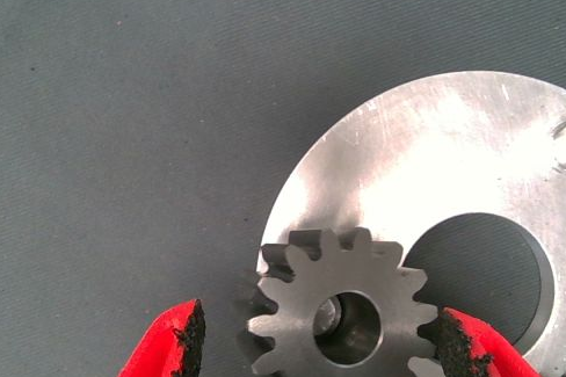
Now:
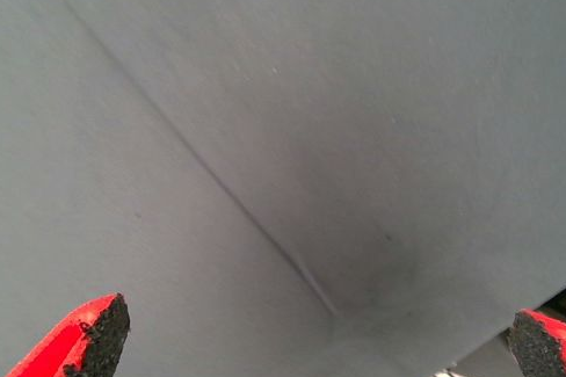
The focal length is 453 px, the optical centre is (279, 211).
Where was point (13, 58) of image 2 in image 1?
out of view
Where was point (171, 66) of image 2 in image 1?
out of view
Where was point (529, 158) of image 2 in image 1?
out of view
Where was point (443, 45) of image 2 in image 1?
out of view
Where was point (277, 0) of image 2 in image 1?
out of view
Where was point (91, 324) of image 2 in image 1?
on the gripper
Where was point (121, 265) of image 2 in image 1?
out of view
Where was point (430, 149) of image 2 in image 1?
out of view
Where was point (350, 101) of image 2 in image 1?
out of view
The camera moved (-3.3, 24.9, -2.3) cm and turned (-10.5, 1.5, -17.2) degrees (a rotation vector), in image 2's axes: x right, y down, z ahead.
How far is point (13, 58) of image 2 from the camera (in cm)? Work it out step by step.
In image 1: out of view, so can't triangulate
Estimated depth ≈ 20.0 cm
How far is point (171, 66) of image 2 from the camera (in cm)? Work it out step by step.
In image 1: out of view, so can't triangulate
Estimated depth ≈ 20.3 cm
